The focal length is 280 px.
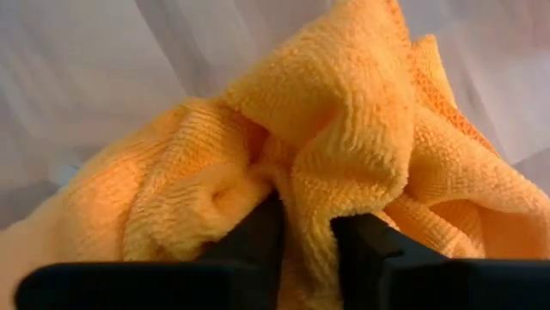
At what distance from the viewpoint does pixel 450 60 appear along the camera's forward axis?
5.54 inches

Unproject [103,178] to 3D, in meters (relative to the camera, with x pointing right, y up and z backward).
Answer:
(-0.054, -0.007, -0.085)

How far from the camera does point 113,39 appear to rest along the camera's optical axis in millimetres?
145

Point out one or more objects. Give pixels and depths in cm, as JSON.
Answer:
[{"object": "orange towel", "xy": [345, 147], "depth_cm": 7.4}]

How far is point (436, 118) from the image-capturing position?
0.094 metres

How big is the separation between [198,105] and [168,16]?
0.081 meters

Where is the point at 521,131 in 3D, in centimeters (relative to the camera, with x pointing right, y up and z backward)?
(12.5, 1.2, -14.4)

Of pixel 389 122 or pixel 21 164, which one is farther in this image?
pixel 21 164

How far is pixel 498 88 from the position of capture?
0.142m

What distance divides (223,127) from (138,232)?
4.0 cm

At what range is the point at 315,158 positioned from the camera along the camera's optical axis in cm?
7.8

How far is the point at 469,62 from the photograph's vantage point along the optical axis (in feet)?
0.461

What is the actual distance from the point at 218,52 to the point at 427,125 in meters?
0.105

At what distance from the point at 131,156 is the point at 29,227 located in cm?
4.5

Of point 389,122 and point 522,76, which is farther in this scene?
point 522,76

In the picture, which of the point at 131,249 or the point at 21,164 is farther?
the point at 21,164

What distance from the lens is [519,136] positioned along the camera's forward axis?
14.4 cm

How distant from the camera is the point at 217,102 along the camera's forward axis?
9.2 cm
